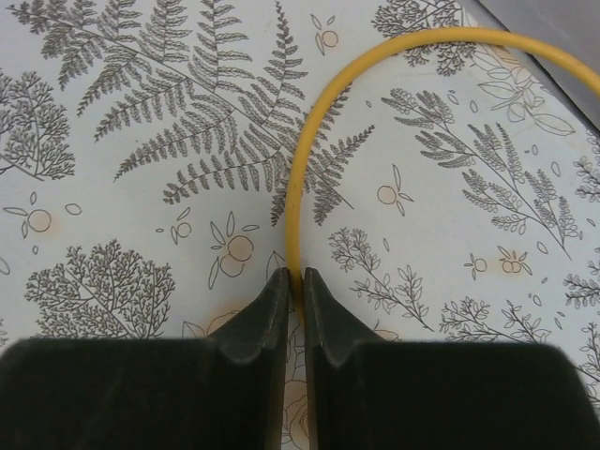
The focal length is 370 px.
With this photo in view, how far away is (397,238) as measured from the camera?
6.27 inches

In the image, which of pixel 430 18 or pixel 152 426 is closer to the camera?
pixel 152 426

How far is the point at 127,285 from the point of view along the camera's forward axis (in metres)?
0.15

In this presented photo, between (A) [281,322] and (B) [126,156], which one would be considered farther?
(B) [126,156]

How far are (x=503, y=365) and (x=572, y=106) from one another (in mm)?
192

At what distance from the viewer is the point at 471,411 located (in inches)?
1.22

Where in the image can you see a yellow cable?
(309, 141)

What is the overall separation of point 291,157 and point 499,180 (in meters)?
0.09

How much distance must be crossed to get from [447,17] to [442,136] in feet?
0.18

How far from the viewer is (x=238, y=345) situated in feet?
0.24

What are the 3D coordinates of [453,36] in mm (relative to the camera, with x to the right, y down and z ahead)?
(69, -87, 164)

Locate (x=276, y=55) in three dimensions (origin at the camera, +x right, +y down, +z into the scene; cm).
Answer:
(-1.1, -7.5, 15.9)

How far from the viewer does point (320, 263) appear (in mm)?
156

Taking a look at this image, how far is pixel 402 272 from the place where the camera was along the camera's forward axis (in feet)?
0.52

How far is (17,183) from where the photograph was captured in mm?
147

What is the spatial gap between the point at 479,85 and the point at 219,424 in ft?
0.59

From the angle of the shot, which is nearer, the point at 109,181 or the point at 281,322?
the point at 281,322

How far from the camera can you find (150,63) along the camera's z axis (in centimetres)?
15.4
